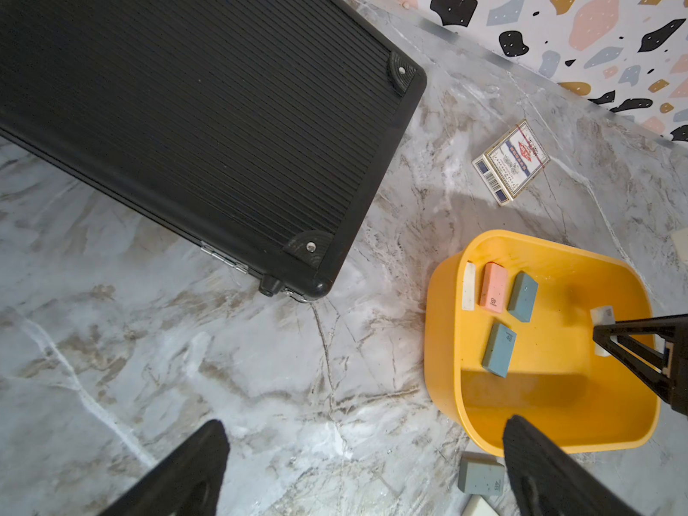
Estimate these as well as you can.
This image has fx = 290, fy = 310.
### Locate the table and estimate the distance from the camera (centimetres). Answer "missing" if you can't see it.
(181,357), 21.5 centimetres

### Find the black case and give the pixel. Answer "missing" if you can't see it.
(181,133)

